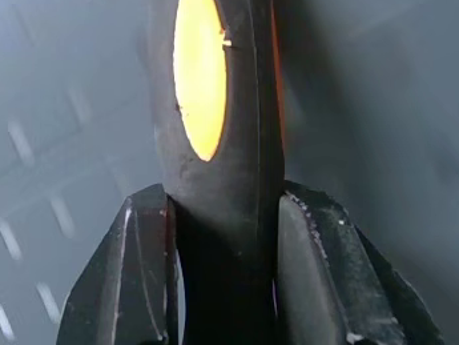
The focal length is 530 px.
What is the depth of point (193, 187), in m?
0.087
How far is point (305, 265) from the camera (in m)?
0.075
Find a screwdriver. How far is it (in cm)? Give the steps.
Location: (212, 32)
Edge pixels: (164, 180), (283, 174)
Apparent size = √((283 - 164)² + (180 - 174)²) = 119 px
Actual size ≈ 2.0 cm
Depth = focal length · actual size / apparent size = 530 · 2.0 / 119 = 8.9 cm
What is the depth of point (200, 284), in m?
0.088
